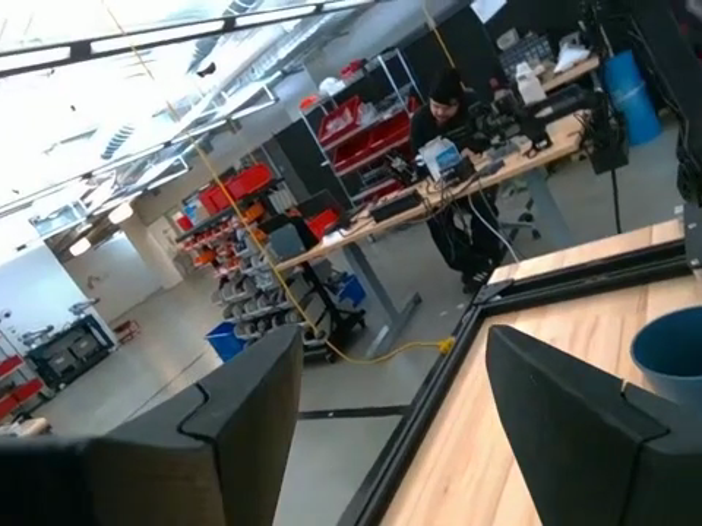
1. When you look at this picture and think about how far things are from the camera, which would you say is nearer, the spot at (269, 238) or the spot at (546, 35)?
The spot at (269, 238)
2. Which is nearest the camera out of the spot at (591, 143) and the spot at (185, 294)?
The spot at (591, 143)
3. how far apart the spot at (256, 76) and the spot at (329, 161)
About 4.2 ft
4. Find the real distance, not the image one, between the spot at (591, 143) and the spot at (338, 367).
About 6.9 ft
